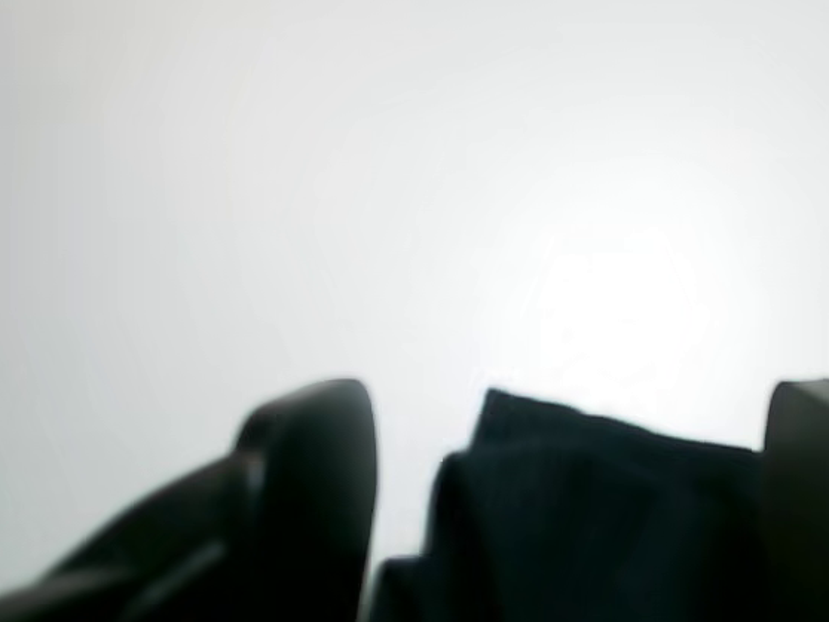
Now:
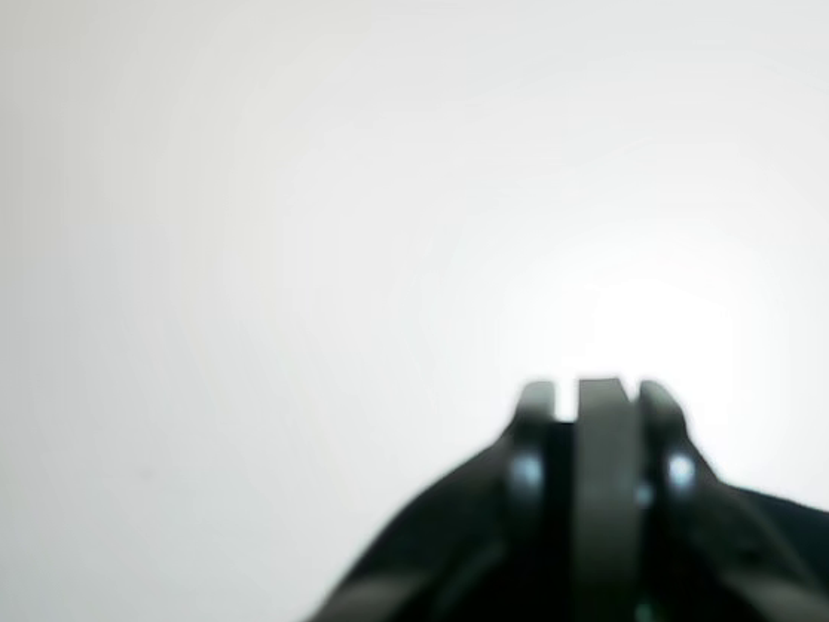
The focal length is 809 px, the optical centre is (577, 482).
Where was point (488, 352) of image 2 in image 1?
[486, 238]
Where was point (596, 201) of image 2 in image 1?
[641, 47]
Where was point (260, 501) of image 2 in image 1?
[168, 416]
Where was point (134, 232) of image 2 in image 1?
[8, 30]
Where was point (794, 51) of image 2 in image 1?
out of view
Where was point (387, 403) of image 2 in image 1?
[346, 295]
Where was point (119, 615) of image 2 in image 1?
out of view
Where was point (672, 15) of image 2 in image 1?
out of view
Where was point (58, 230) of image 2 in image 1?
out of view
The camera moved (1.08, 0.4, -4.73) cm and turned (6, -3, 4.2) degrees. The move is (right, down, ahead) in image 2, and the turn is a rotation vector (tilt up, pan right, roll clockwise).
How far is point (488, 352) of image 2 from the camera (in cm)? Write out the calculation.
Match in image 1: (486, 238)
Lens distortion: small
Without the rotation = (486, 238) rotated by (-6, 3, -4.2) degrees = (516, 334)
Shift in x = 516 − 488 = 28 px
Pixels from centre = 516 − 577 = -61 px
Depth = (focal length × move right − pixels from centre × move ahead) ÷ shift = (809 × 1.08 − (-61) × (-4.73)) ÷ 28 = (873.72 − 288.53) ÷ 28 = 585.19 ÷ 28 = 20.9 cm
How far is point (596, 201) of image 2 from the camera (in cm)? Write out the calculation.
Match in image 1: (641, 47)
Lens distortion: small
Without the rotation = (641, 47) rotated by (-6, 3, -4.2) degrees = (652, 144)
Shift in y = 144 − 201 = -57 px
Pixels from centre = 144 − 482 = -338 px
Depth = (focal length × move down − pixels from centre × move ahead) ÷ shift = (809 × 0.4 − (-338) × (-4.73)) ÷ (-57) = (323.6 − 1598.74) ÷ (-57) = -1275.14 ÷ (-57) = 22.4 cm
